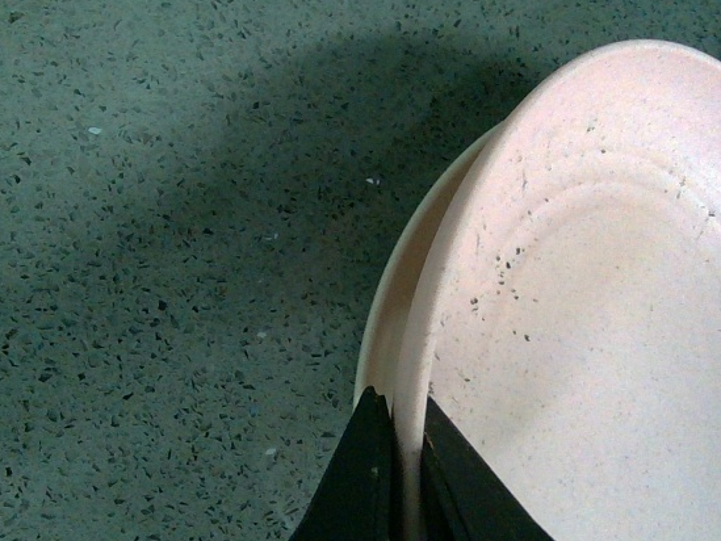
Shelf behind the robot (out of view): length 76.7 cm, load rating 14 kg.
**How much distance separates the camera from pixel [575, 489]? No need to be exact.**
Close to 5 in.

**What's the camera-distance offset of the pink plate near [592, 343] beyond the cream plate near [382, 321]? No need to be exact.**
1 in.

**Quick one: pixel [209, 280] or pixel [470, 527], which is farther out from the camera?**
Looks like pixel [209, 280].

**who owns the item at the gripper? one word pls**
Unknown

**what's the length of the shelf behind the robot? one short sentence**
The shelf is 76.7 cm long.

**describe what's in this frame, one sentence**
Dark gripper fingers are at the rim of a tilted pale pinkish plate, with another pale dish under it on a speckled grey-green surface.

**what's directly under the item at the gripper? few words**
Another pale, round-edged dish

